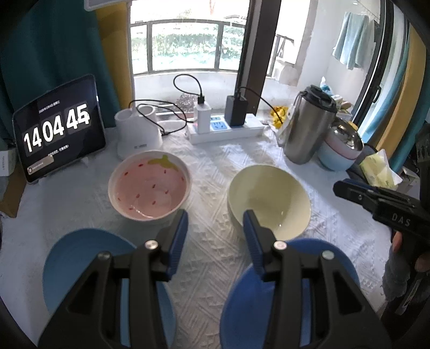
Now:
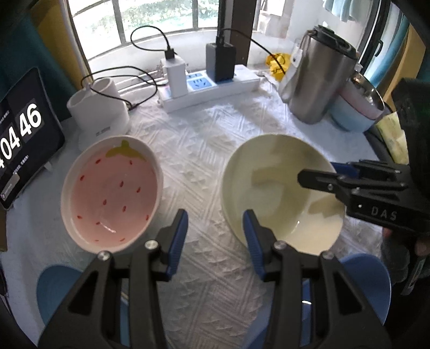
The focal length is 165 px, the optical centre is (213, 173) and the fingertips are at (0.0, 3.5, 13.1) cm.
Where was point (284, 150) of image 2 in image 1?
[274, 179]
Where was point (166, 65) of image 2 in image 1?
[197, 107]
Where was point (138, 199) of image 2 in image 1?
[165, 198]
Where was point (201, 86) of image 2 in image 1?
[219, 128]
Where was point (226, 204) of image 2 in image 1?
[229, 210]
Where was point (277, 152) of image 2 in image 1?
[269, 179]
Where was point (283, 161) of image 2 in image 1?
[272, 186]
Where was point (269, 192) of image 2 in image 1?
[261, 206]
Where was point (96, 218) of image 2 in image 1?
[130, 204]
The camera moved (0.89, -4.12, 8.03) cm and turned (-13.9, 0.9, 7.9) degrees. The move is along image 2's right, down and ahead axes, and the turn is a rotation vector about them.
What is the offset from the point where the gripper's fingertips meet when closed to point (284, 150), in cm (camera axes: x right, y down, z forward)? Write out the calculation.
In image 1: (274, 179)
Lens distortion: too large to triangulate
Depth ≈ 15.8 cm
Right of the camera ≈ 7.2 cm
Down from the camera ≈ -2.3 cm
From the fingertips = (right, down, depth) - fingertips = (7.2, -2.3, 15.8) - (0.0, 3.5, 13.1) = (7.2, -5.8, 2.7) cm
Between the fingers? no
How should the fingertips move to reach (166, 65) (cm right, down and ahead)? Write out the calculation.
In image 1: (197, 107)
Lens distortion: too large to triangulate
Depth ≈ 18.8 cm
Right of the camera ≈ -6.7 cm
Down from the camera ≈ -15.1 cm
From the fingertips = (right, down, depth) - fingertips = (-6.7, -15.1, 18.8) - (0.0, 3.5, 13.1) = (-6.7, -18.6, 5.7) cm
Between the fingers? no
